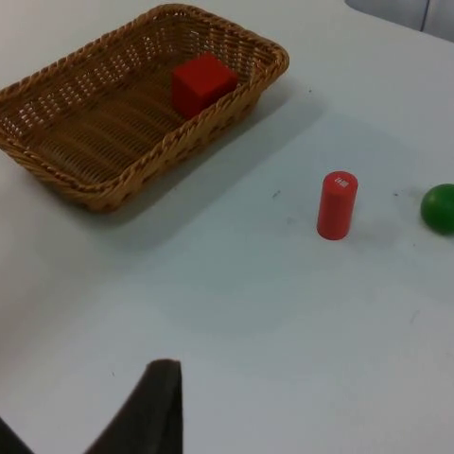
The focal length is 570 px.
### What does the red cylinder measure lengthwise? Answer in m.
0.064

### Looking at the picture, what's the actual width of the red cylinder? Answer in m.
0.028

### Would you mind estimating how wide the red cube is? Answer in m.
0.071

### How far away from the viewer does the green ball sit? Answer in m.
0.493

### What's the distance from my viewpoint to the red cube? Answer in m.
0.577

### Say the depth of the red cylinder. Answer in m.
0.484

